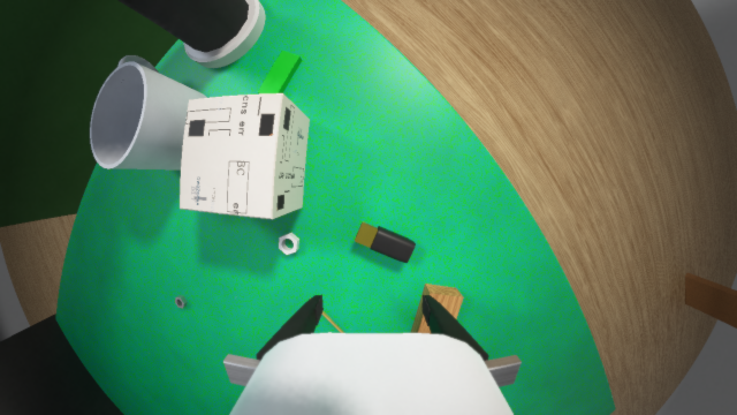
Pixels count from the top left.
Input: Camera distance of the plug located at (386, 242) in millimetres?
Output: Depth: 204 mm.
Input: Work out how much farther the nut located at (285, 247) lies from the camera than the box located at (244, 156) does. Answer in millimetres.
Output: Looks like 75 mm.
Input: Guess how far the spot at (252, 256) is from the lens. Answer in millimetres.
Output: 226 mm, roughly.
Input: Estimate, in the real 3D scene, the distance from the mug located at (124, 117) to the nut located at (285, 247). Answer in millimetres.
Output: I'd say 202 mm.
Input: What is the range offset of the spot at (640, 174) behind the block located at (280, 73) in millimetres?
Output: 595 mm farther.
